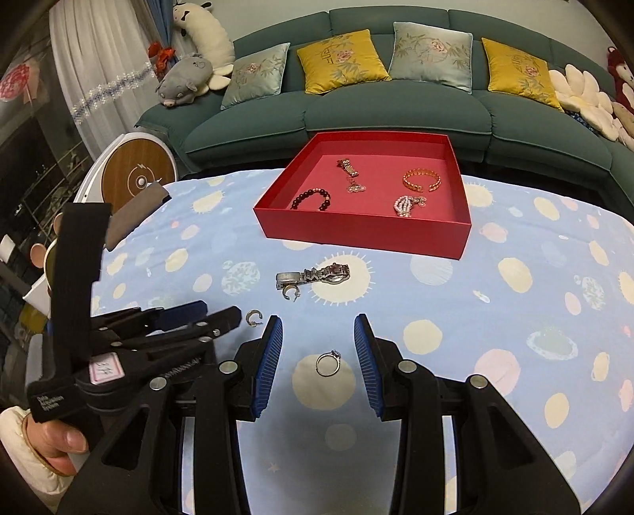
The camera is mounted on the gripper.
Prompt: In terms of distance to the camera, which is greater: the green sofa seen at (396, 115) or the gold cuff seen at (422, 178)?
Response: green sofa

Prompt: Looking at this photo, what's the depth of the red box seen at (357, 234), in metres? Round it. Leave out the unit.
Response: 0.25

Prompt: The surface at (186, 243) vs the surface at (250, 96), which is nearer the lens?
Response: surface at (186, 243)

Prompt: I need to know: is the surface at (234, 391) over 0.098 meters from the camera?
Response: No

